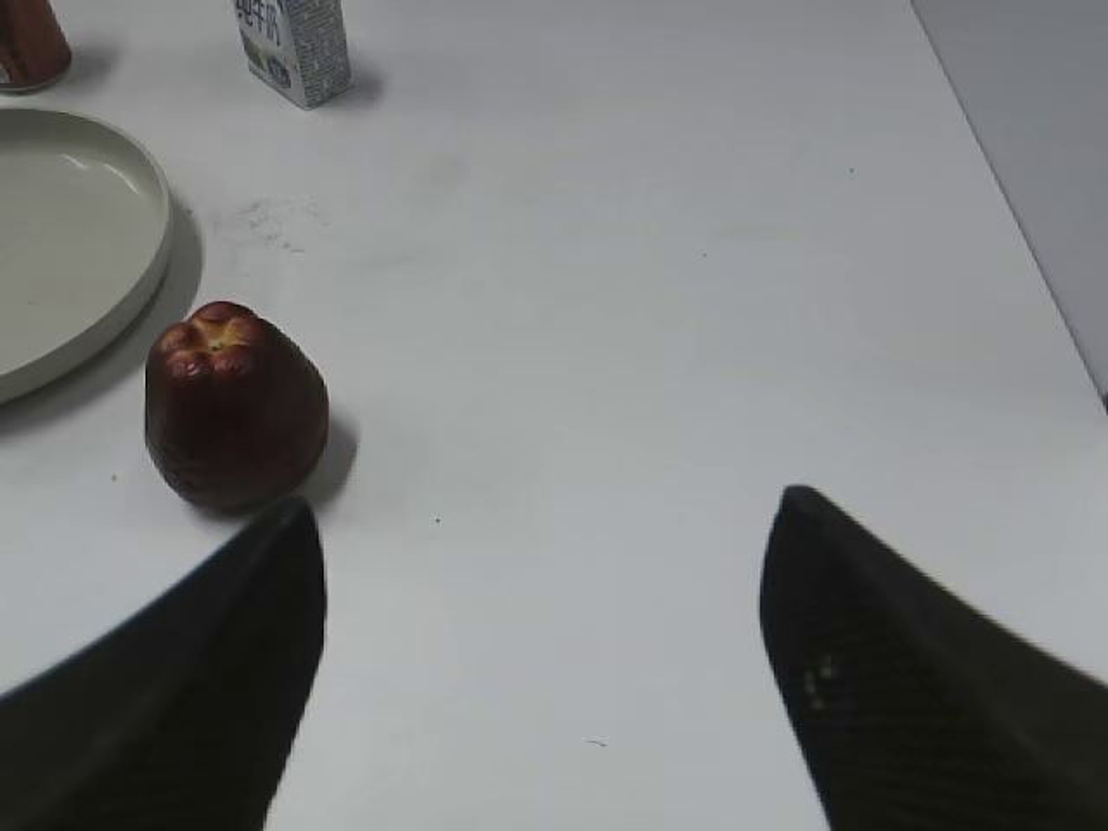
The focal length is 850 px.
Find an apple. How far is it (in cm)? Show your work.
Location: (234, 411)
Endpoints: (237, 303), (237, 513)
Size in the image = 513 - 303 = 210 px
Actual size ≈ 8.6 cm
Distance from the camera = focal length × actual size / size in the image = 850 × 8.6 / 210 = 34.8 cm
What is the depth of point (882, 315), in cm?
41.6
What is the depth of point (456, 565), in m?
0.34
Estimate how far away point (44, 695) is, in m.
0.07
